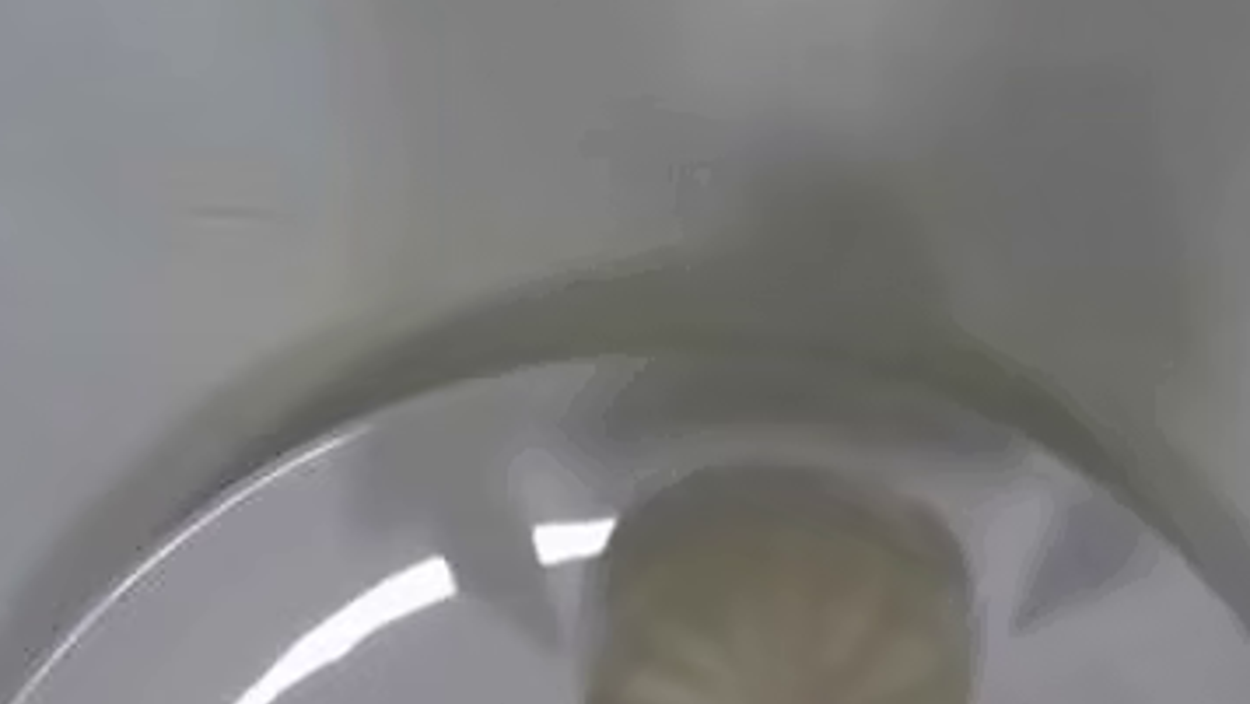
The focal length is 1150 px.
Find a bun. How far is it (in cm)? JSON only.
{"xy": [779, 649], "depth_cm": 25.1}
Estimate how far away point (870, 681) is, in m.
0.254
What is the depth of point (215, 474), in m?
0.245
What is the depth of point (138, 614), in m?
0.221
